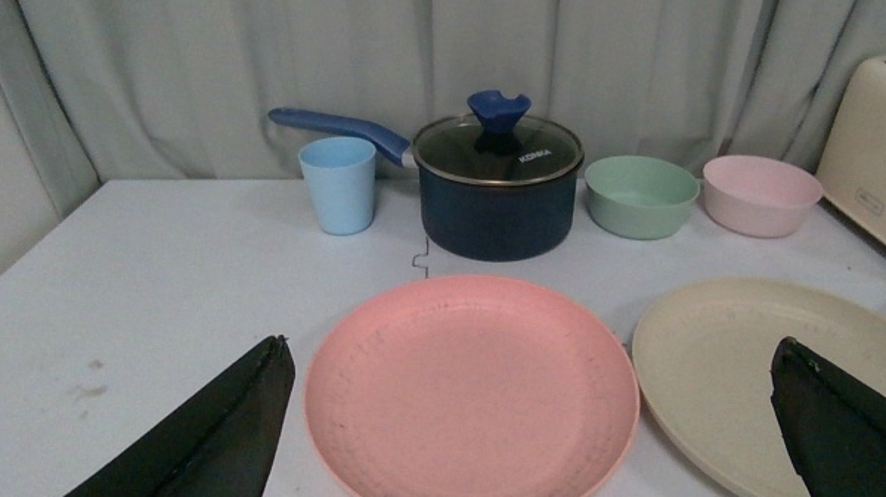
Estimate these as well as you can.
- The pink plate at (470, 401) within 50cm of the fingers' ends? (Y/N)
- Y
- How far must you still advance to be level with the beige plate at (731, 370)?
- about 24.2cm
- Which way and how far, horizontally and vertically, to line the fingers up with the beige plate at (731, 370)?
- right: 18.8cm, then down: 24.7cm
